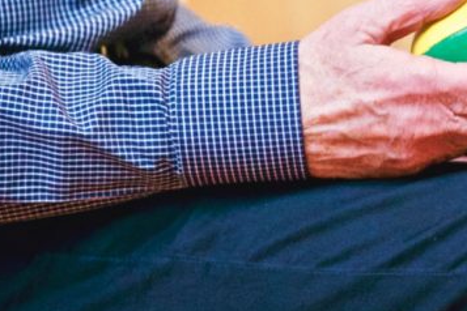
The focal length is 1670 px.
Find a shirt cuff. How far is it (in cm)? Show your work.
Location: (238, 115)
Endpoints: (233, 182), (243, 47)
Size in the image = √((243 - 233)² + (182 - 47)²) = 135 px
True size ≈ 7.5 cm
Depth = focal length · true size / size in the image = 1670 · 7.5 / 135 = 92.8 cm
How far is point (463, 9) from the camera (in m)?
0.956
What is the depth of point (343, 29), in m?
0.935
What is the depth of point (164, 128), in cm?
92.1
